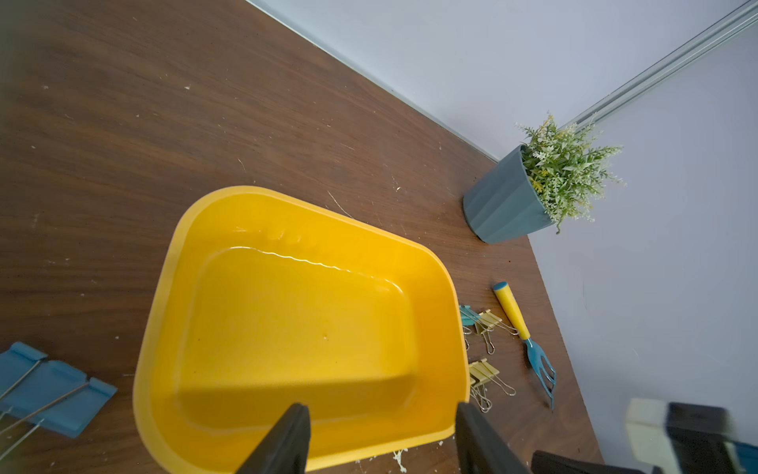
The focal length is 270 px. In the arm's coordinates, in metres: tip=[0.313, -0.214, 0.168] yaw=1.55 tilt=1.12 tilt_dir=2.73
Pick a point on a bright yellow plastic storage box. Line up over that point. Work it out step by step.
Bright yellow plastic storage box: pixel (306, 308)
Spot straight below the gripper: (257, 414)
Error right in the picture ~ 0.025 m
Error up in the picture ~ 0.080 m
Picture right, in the arm's axes = (cos(yaw), sin(yaw)) = (cos(1.55), sin(1.55)) = (0.021, 1.000)
Picture up, in the arm's axes = (-sin(yaw), cos(yaw)) = (-1.000, 0.021)
Move = error right * picture right + error up * picture up = 0.025 * (0.021, 1.000) + 0.080 * (-1.000, 0.021) = (-0.079, 0.027) m
Target = tip + move = (0.313, -0.214) + (-0.079, 0.027) = (0.234, -0.187) m
Length of the move = sqrt((-0.079)**2 + 0.027**2) = 0.083 m
Already lined up (within 0.02 m)? 0.083 >= 0.02, so no
